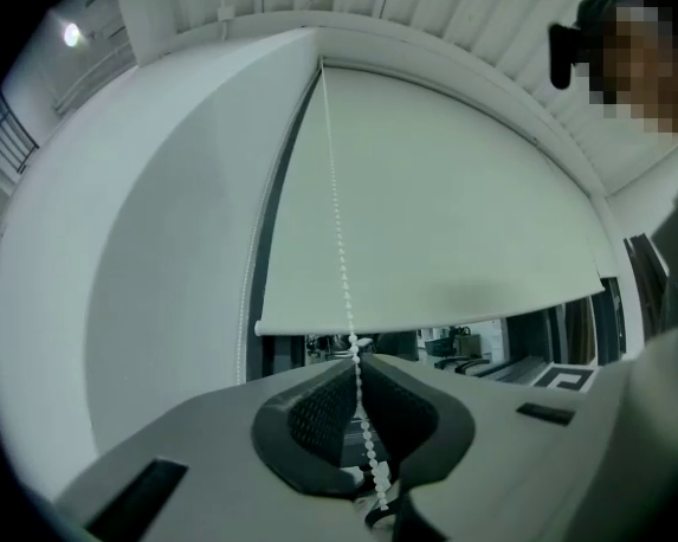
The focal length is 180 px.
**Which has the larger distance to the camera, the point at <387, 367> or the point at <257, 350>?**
point at <257, 350>

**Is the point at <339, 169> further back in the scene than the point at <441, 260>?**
Yep

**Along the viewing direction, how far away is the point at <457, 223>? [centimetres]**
32.7

